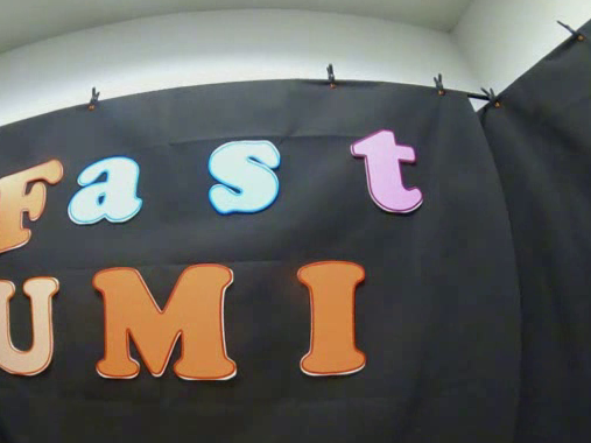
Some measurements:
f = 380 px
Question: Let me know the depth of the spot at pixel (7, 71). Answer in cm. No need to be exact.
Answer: 100 cm

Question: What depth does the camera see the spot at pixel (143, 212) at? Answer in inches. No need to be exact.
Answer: 36 in

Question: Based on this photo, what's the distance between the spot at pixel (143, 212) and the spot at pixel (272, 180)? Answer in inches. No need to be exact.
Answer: 14 in

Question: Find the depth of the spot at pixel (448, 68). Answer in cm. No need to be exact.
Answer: 152 cm

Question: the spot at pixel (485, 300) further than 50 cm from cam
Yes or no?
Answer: Yes

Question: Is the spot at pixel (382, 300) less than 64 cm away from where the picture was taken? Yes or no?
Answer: No

